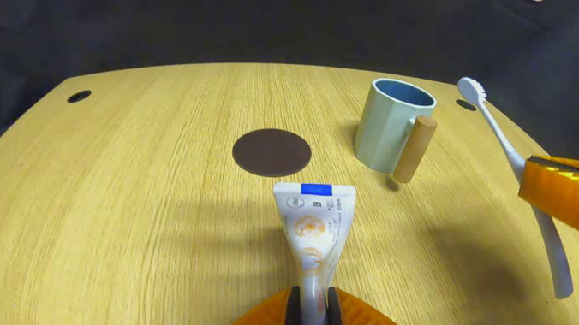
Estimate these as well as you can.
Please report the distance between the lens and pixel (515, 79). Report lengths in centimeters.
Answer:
approx. 51.1 cm
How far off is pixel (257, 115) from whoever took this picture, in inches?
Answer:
approx. 16.3 in
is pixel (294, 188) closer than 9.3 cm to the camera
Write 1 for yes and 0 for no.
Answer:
0
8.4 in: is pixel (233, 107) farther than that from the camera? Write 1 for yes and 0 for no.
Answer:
1
